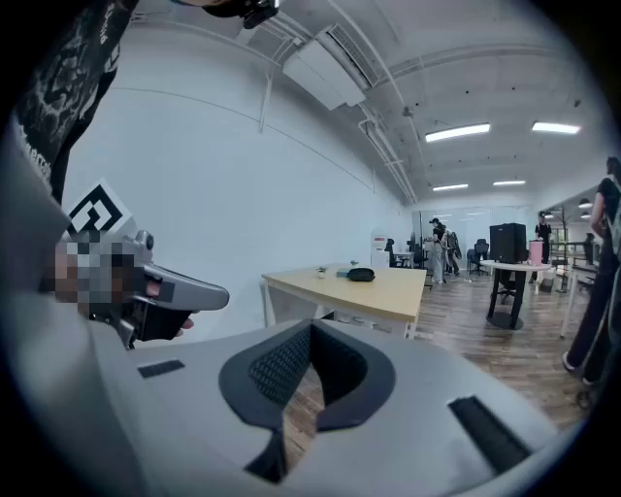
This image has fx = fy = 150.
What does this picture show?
It is a fisheye view past a grey gripper with dark jaws, looking into a bright white-walled room with tables and several people in it.
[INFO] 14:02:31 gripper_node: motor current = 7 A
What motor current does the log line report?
The log line reports a motor current of 7 A.
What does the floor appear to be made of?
It looks like wood or wood-effect planks.
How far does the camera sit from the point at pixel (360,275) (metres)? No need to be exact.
0.87m
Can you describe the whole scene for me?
A wide-angle camera looks out over a grey device with dark textured jaws into an indoor space with white walls and exposed pipes on the ceiling. A light wood-topped table with a few small items on it stands ahead, and a round white table holding a black boxy object and a pink item is to the right. Several people are standing in the background and at the right edge, and a pixelated patch covers part of the left side.
